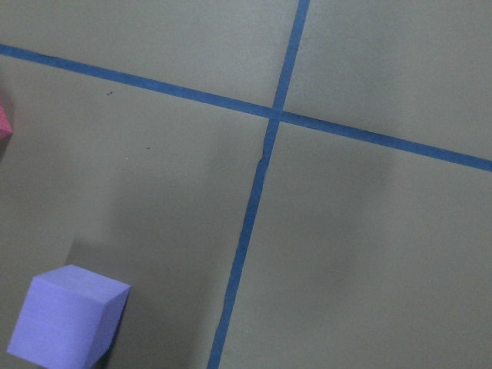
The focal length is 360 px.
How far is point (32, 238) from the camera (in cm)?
33.1
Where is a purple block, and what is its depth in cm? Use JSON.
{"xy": [71, 313], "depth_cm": 26.8}
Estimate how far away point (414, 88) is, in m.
0.334
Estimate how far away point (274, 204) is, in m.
0.329
